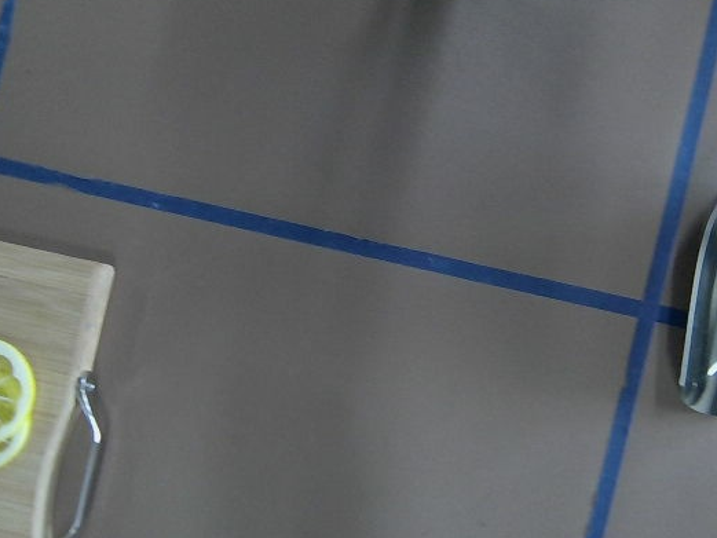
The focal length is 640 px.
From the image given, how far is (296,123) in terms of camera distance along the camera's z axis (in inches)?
14.68

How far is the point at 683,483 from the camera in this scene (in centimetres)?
34.9

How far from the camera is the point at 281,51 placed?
0.375 meters

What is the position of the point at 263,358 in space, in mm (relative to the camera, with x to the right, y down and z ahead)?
(-55, 52, 368)

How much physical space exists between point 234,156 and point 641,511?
309 mm

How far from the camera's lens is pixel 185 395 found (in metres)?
0.370

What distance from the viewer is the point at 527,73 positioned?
365mm

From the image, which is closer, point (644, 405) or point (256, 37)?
point (644, 405)

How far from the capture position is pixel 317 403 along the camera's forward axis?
1.198ft

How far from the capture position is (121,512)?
36.9cm

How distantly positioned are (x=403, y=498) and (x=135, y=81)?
0.941 feet

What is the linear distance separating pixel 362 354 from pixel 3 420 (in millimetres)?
198

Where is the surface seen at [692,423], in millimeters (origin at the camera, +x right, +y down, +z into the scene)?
(190, 87, 350)

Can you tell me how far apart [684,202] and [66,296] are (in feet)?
1.155

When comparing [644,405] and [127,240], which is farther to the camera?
[127,240]

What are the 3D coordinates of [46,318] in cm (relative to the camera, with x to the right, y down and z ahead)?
(-17.3, 2.8, 36.1)

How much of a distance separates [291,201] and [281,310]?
0.063 m

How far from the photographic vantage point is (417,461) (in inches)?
14.17

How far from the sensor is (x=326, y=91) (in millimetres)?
372

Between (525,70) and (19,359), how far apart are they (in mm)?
324
